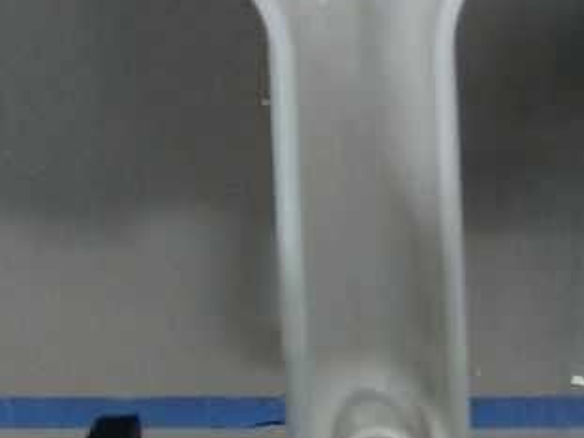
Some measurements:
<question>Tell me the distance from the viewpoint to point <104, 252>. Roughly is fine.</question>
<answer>9 inches</answer>
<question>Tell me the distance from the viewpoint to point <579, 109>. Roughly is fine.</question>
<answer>8 inches</answer>
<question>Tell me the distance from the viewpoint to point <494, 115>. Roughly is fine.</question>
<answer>8 inches</answer>
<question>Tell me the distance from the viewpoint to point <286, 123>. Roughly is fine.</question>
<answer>8 inches</answer>
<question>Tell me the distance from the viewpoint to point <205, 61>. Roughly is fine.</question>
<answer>8 inches</answer>
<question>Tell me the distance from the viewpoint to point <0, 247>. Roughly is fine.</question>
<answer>9 inches</answer>
